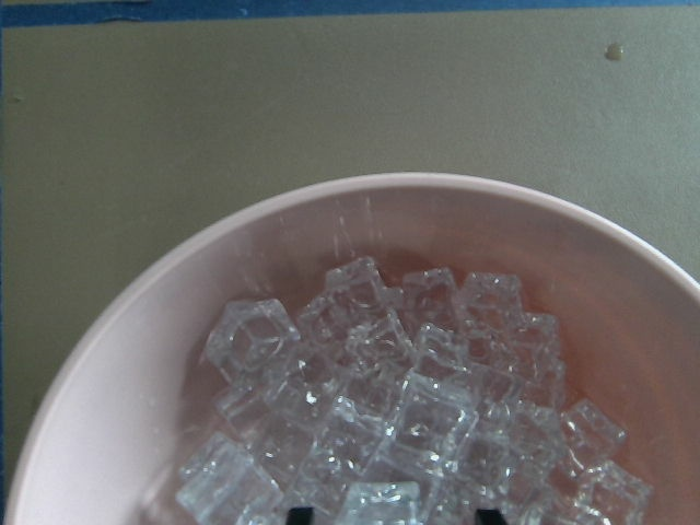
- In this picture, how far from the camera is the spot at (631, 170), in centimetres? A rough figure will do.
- About 22 cm
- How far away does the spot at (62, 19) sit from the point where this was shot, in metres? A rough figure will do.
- About 0.22 m
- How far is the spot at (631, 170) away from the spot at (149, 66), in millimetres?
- About 217 mm
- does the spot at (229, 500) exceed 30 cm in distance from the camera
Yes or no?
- No
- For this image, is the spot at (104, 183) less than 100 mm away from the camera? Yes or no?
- No
